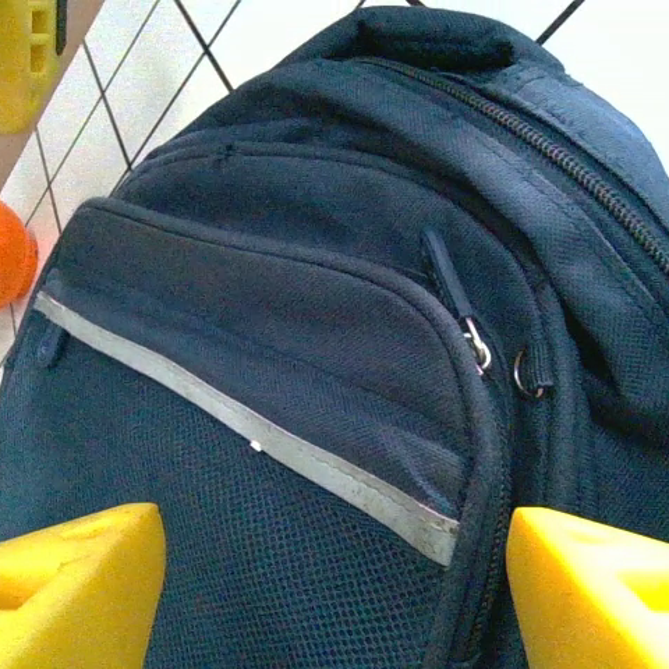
Prompt: The metal zip slider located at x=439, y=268 should sit in the middle of the final image. Trimming is not allowed, only adding canvas: which side, left or right? Answer in JSON.
Response: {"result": "right"}

Prompt: The metal zip slider lands on which side, right or left, if the image is flipped top-to-bottom? Answer in JSON.
Response: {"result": "right"}

